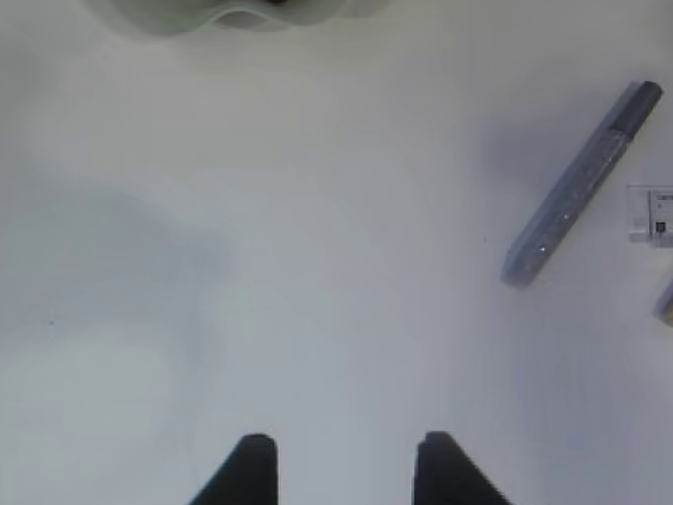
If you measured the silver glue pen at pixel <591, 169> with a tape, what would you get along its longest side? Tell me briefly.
About 12.9cm, I think.
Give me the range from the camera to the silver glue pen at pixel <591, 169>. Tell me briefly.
Around 35.7cm.
